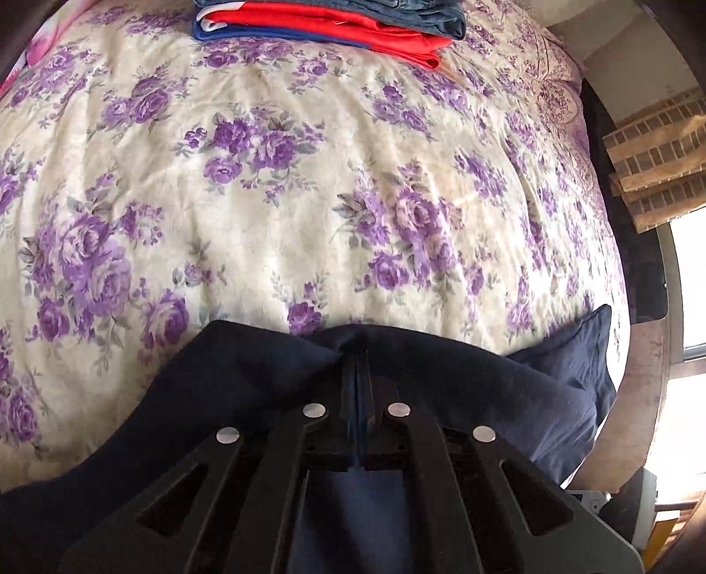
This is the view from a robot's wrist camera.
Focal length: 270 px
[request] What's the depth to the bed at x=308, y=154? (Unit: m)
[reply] From the look of it, the bed at x=308, y=154 is 0.119 m from the camera.
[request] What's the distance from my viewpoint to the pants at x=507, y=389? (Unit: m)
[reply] The camera sees the pants at x=507, y=389 at a depth of 0.124 m.
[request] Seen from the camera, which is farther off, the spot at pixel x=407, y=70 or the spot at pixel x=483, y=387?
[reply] In terms of distance to the camera, between the spot at pixel x=407, y=70 and the spot at pixel x=483, y=387 the larger belongs to the spot at pixel x=407, y=70.
